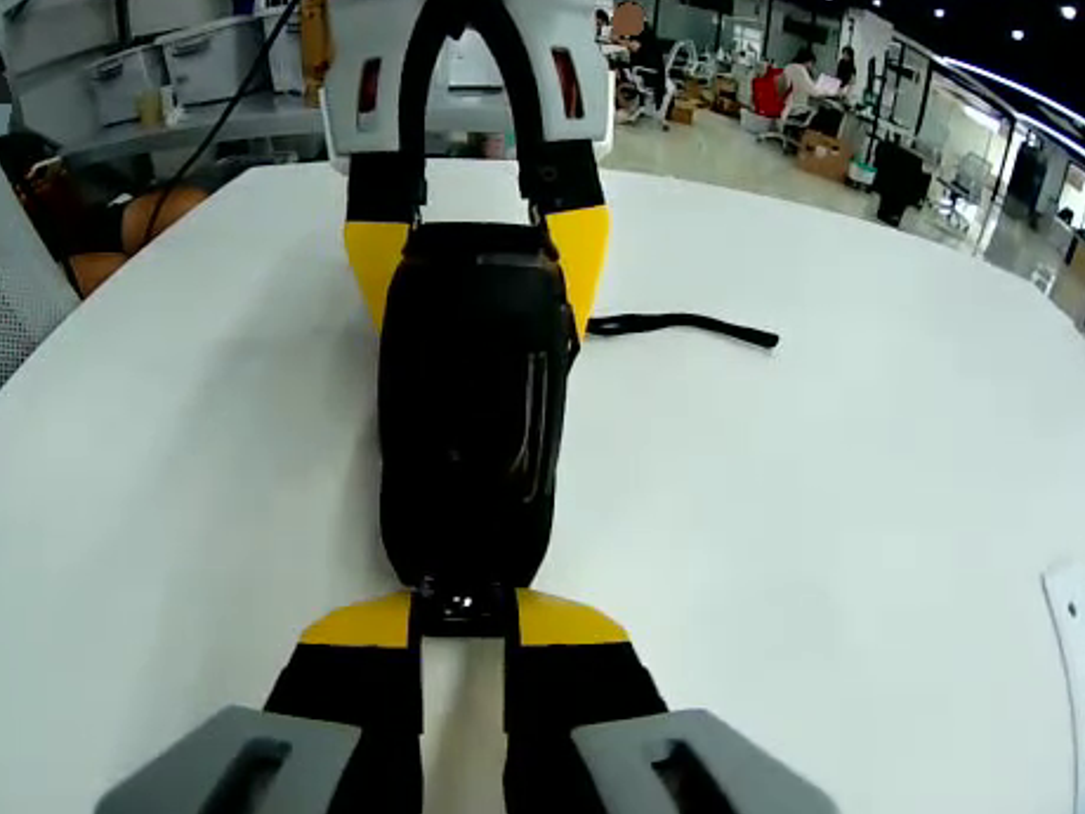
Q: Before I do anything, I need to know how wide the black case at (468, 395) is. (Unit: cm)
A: roughly 3.9 cm
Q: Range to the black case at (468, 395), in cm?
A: roughly 9.8 cm
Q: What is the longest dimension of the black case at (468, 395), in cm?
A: roughly 8.8 cm
